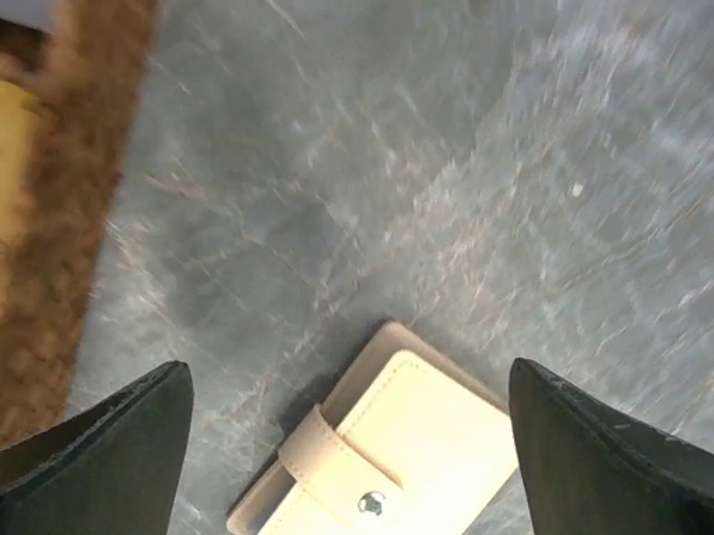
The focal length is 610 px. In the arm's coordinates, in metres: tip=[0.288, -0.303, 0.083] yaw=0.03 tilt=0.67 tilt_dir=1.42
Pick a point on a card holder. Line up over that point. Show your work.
Card holder: pixel (352, 515)
Where the gripper would land: (321, 303)
Error right in the image: about 0.008 m
Error up in the image: about -0.072 m
Image right, in the arm's axes = (cos(yaw), sin(yaw)) = (cos(0.03), sin(0.03)) = (1.000, 0.030)
Image up, in the arm's axes = (-sin(yaw), cos(yaw)) = (-0.030, 1.000)
Move = error right * image right + error up * image up = 0.008 * (1.000, 0.030) + (-0.072) * (-0.030, 1.000) = (0.010, -0.072) m
New position = tip + move = (0.288, -0.303) + (0.010, -0.072) = (0.298, -0.375) m
Distance to move = sqrt(0.010^2 + (-0.072)^2) = 0.073 m
Lined up before moving (within 0.02 m)? 0.073 >= 0.02, so no
